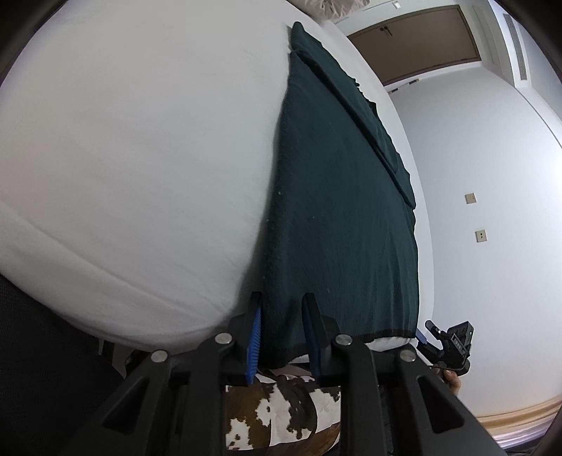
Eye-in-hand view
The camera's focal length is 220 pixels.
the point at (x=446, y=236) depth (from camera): 50.6 inches.
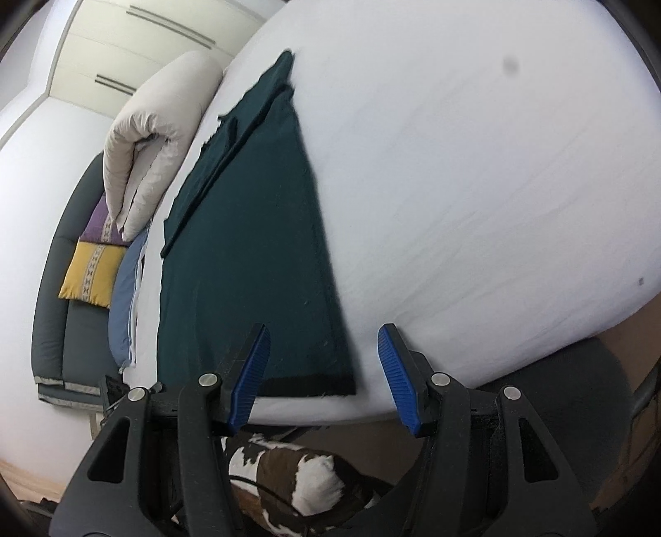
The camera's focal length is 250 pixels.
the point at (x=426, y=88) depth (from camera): 5.2 inches.
